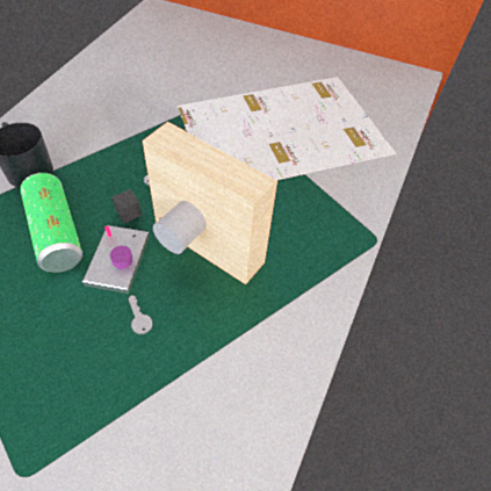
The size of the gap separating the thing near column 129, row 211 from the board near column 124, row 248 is 16 mm.
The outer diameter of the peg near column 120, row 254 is 27 mm.
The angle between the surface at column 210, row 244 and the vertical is 0 deg.
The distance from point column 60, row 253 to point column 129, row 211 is 111 mm.
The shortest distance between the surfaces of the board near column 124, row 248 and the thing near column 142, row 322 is 6 mm.
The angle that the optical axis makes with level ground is 53 deg.
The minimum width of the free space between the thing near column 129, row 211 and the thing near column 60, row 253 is 58 mm.
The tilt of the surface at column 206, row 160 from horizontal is 0 deg.
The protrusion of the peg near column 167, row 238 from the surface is 44 mm.
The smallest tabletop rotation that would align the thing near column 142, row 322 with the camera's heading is 39 deg.
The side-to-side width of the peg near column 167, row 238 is 44 mm.
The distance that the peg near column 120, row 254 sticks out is 12 mm.
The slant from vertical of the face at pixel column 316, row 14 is 0 deg.
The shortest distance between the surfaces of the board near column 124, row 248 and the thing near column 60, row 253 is 13 mm.
